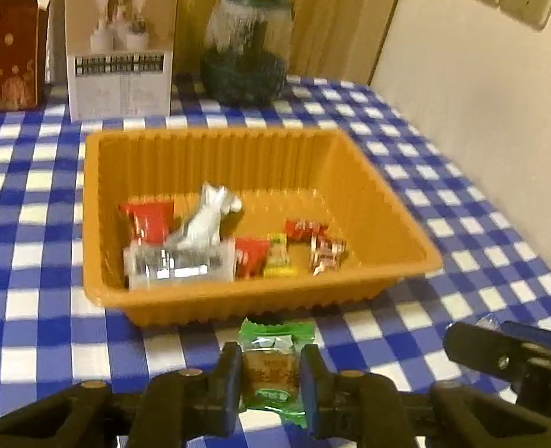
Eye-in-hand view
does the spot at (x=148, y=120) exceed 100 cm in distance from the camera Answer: no
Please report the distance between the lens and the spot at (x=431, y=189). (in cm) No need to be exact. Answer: 56
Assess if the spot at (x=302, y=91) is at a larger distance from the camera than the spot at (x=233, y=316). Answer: yes
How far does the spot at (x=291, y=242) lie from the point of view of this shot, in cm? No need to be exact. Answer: 42
